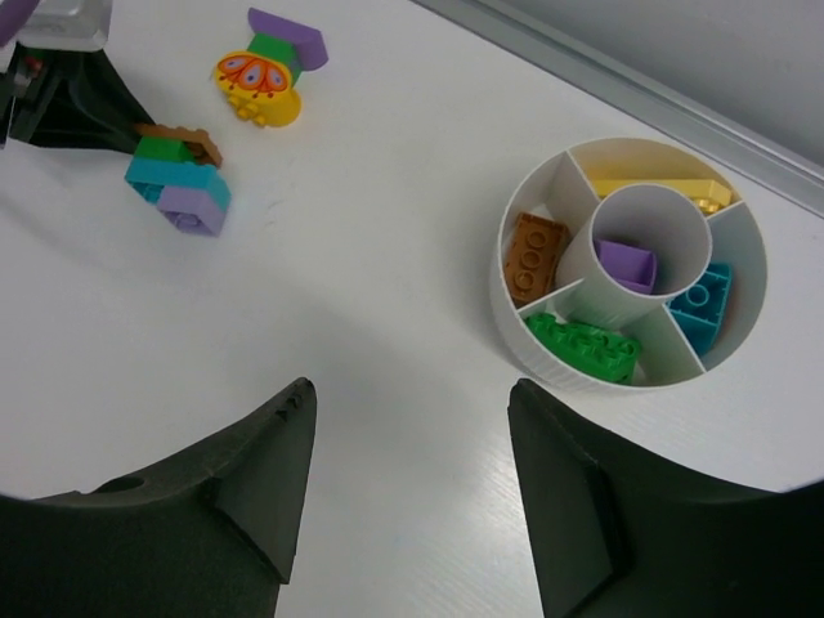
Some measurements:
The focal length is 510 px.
Scanning this image left to right, as in English, would you reach the purple brick at x=189, y=209 before or after the centre?
=> before
If this image were split down the middle into two tiles, which tile would hold the purple brick at x=189, y=209, right or left?
=> left
